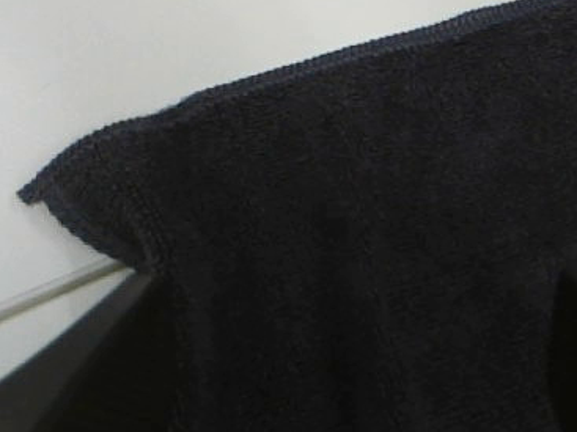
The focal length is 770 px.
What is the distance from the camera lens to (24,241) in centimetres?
18.8

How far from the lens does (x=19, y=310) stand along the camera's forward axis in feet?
0.609

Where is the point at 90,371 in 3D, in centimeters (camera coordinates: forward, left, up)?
(9.2, 2.2, -1.7)

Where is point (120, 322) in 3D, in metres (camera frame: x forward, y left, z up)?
(0.103, 0.021, -0.013)

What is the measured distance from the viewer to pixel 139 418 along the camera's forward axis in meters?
0.109

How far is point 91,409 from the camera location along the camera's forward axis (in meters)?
0.092

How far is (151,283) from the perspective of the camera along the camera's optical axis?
0.116m

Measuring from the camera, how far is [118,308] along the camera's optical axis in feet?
0.350

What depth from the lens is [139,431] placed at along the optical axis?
10.9 cm

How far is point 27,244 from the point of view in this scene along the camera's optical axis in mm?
187

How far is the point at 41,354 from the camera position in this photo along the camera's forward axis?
0.318ft
